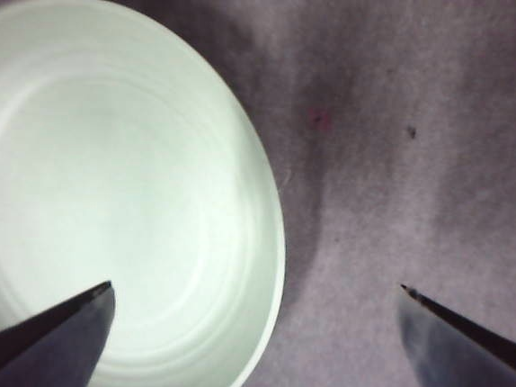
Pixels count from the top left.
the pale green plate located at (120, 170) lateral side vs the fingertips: left
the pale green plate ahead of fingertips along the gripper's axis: 8.5 centimeters
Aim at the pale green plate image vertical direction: up
